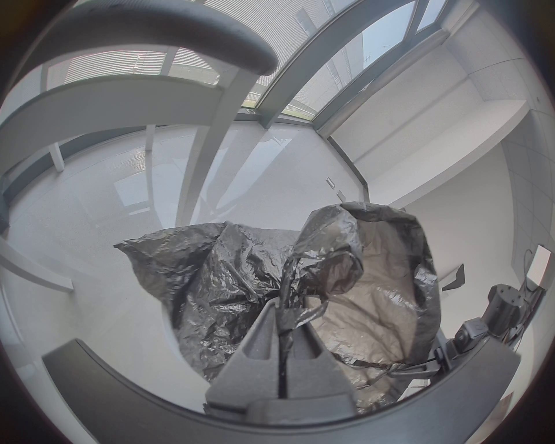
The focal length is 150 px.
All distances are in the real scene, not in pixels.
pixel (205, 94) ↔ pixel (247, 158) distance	67.4 centimetres
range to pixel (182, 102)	9.0 centimetres
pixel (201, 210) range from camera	46.2 centimetres
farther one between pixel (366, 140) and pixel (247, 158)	Pixel (366, 140)
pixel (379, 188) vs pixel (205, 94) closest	Pixel (205, 94)
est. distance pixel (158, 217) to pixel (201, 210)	13.7 centimetres
